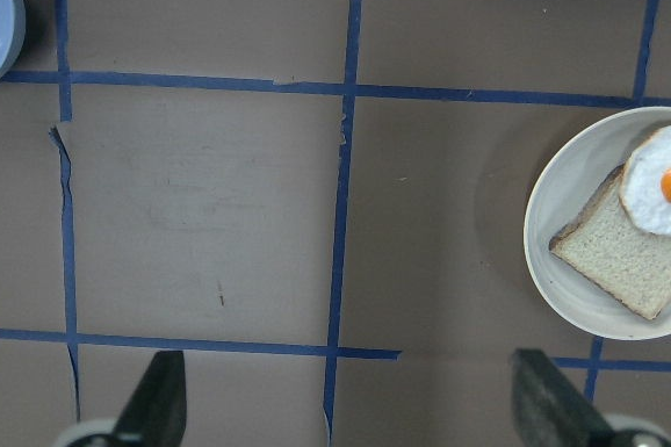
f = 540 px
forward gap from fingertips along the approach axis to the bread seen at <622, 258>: 29.0 centimetres
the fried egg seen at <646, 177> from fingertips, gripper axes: right 26.2 centimetres; up 2.1 centimetres; forward 27.8 centimetres
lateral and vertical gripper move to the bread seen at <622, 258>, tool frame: right 25.4 centimetres; down 4.9 centimetres
